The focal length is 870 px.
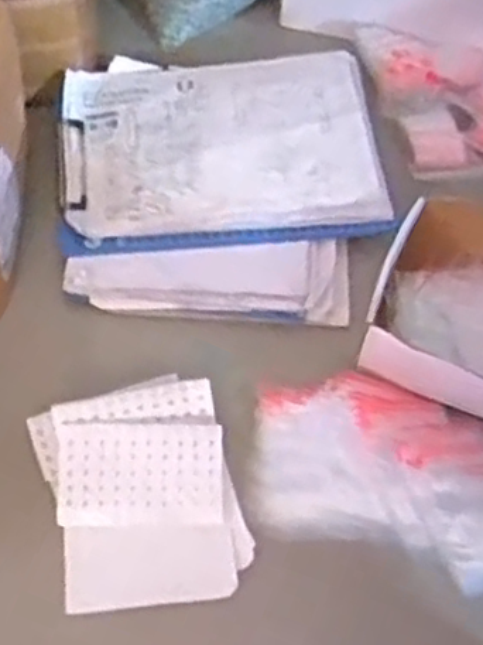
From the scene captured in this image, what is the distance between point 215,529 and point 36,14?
0.530 m

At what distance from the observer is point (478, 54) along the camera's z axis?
975 millimetres

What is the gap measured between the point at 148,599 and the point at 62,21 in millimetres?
571

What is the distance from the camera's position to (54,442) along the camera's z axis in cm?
66.1

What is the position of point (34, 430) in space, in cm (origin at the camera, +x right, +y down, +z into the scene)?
(-16.4, 8.6, 68.0)

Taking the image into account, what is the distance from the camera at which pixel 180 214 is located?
2.652 feet

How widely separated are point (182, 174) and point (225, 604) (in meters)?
0.411

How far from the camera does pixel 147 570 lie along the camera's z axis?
0.621m

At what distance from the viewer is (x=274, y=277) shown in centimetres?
78.5

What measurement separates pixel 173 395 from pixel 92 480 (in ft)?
0.304

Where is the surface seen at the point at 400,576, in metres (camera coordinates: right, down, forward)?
(0.118, 0.188, 0.629)

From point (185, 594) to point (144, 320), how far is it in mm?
260

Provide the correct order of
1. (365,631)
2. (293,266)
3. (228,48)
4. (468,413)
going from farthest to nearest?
1. (228,48)
2. (293,266)
3. (468,413)
4. (365,631)

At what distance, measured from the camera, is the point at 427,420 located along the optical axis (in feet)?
2.303

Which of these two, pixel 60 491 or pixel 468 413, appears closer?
pixel 60 491

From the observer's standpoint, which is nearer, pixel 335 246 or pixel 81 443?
pixel 81 443

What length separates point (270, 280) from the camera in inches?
30.75

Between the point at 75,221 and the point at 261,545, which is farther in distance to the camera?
the point at 75,221

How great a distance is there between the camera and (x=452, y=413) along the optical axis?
716 mm

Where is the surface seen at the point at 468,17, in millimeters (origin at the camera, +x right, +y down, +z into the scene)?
(244, -325, 981)

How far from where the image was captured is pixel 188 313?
766mm

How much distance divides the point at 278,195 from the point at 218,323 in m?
0.135

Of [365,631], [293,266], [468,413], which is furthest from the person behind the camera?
[293,266]
